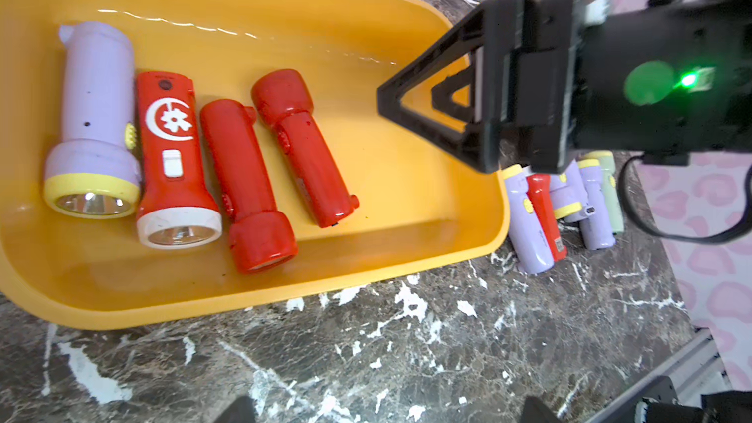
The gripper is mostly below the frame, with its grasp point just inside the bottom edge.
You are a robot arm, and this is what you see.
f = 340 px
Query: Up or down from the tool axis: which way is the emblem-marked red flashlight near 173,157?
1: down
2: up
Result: 2
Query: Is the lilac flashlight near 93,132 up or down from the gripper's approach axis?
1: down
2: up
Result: 2
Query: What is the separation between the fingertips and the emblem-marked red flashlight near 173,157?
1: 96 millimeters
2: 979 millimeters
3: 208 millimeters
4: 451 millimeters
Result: 3
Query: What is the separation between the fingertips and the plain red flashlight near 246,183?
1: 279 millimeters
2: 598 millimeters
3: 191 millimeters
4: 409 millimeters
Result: 3
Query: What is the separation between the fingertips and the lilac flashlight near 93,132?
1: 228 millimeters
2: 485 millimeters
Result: 1
